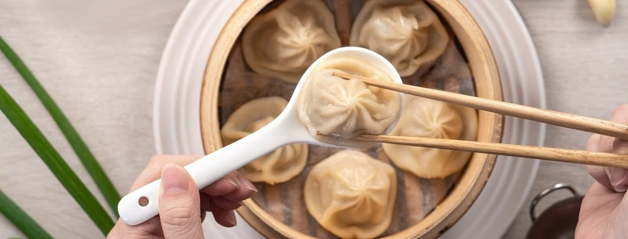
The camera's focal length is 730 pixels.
the dark metal pot handle located at (546, 194) distance to camera	45.1 cm
direct distance the dark metal pot handle located at (546, 194)–point (79, 61)	31.1 cm
point (374, 22) depth (from camera)	45.7 cm
